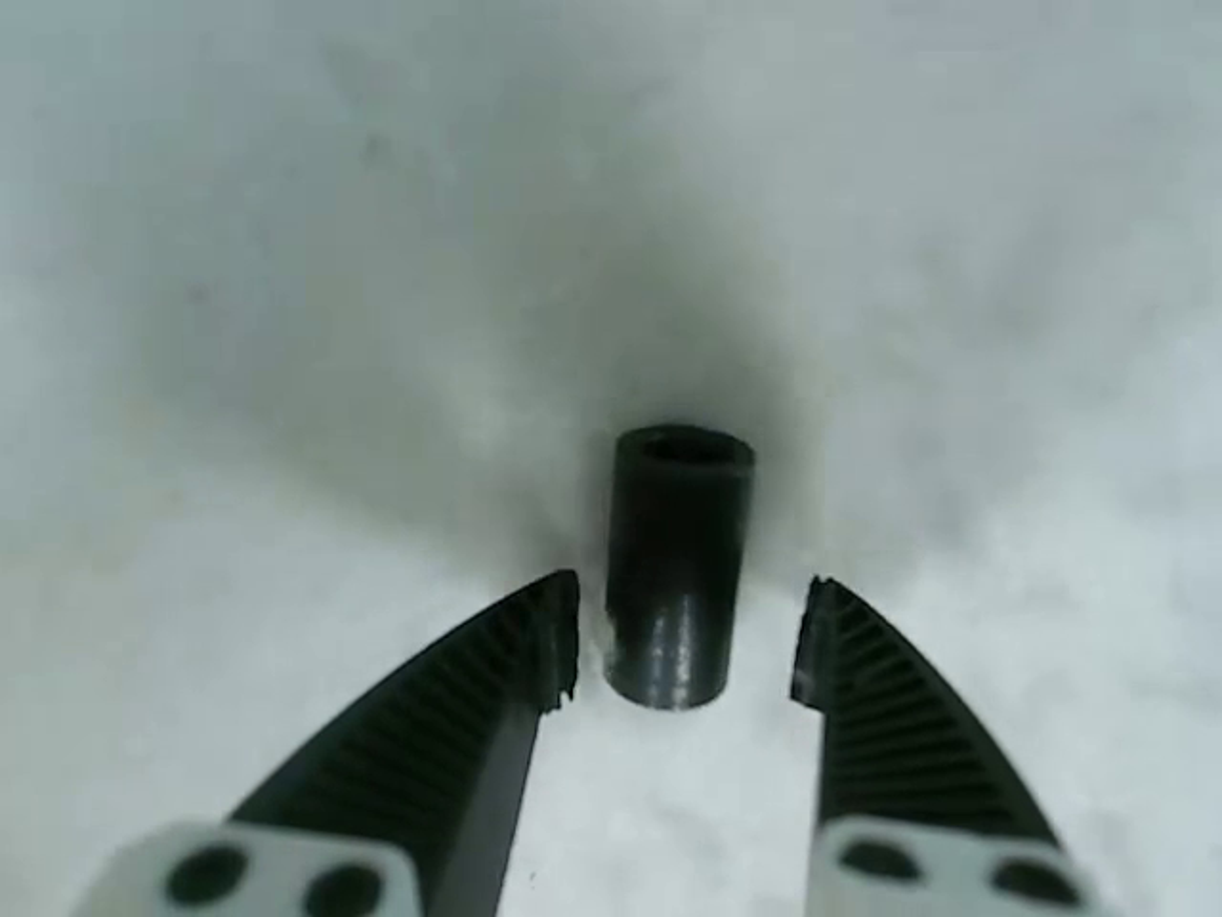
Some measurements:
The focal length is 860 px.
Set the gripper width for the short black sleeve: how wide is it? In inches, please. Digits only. 0.7
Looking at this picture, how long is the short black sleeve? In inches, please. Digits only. 1.5
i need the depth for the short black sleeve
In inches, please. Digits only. 4.3
